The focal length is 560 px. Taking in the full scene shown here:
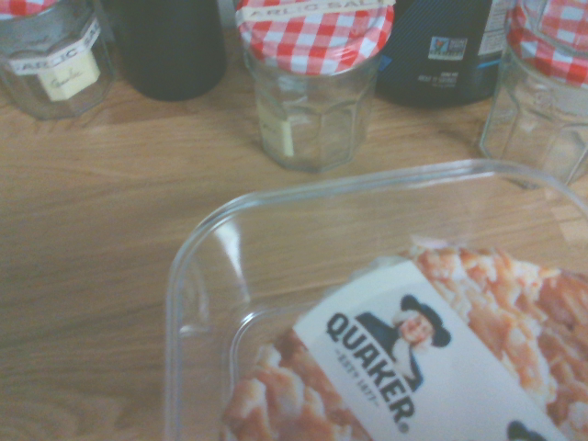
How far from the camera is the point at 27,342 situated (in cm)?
31.4

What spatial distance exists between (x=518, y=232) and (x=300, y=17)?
183mm

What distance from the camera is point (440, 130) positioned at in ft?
1.299

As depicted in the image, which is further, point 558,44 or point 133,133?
point 133,133

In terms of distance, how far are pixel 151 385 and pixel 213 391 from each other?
3.4 cm

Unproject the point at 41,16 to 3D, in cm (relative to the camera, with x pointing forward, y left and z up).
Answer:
(34.2, 15.4, 12.1)

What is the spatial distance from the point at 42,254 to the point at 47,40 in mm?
135

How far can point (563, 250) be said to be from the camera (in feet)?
1.113

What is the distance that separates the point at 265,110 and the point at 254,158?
0.048 m

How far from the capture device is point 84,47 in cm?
37.9

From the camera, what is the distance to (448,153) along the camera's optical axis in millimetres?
385

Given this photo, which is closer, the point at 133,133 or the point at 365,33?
the point at 365,33

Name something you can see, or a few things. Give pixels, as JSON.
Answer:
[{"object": "cereal", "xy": [432, 357]}]

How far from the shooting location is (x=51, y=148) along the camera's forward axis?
1.290ft

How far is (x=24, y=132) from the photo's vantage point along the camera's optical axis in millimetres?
402

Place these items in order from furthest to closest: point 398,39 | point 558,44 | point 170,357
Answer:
point 398,39
point 558,44
point 170,357

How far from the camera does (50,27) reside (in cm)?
35.0

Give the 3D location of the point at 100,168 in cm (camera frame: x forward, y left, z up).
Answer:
(38.2, 13.3, 3.2)
